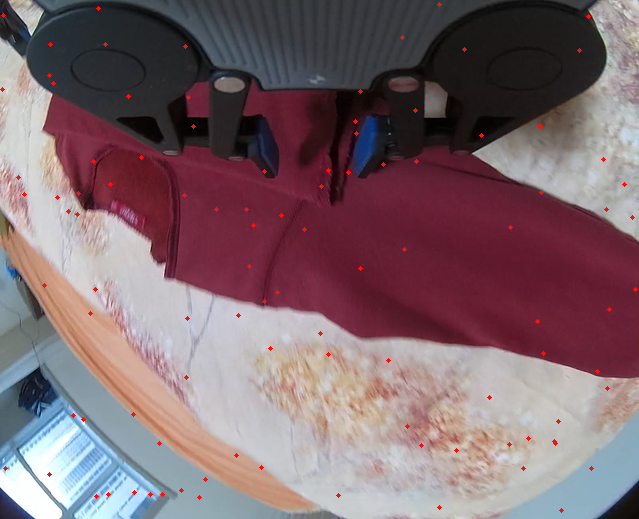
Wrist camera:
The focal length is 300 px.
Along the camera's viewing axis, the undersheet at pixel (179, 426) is 28.1 inches out.
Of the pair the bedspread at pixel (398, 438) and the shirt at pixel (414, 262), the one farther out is the bedspread.
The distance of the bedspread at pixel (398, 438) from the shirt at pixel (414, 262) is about 6.6 inches.
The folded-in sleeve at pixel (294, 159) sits 7.1 inches from the camera.
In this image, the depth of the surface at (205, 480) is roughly 58.5 inches.
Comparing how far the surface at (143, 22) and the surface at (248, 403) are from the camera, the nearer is the surface at (143, 22).
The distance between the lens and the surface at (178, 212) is 9.8 inches.
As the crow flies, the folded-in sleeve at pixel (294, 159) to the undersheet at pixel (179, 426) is 35.9 inches.
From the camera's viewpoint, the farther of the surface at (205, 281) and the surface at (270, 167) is the surface at (205, 281).
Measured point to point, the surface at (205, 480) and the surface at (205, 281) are 85.7 inches apart.
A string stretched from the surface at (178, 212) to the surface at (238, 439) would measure 11.0 inches.
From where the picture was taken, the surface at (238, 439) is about 11.9 inches away.
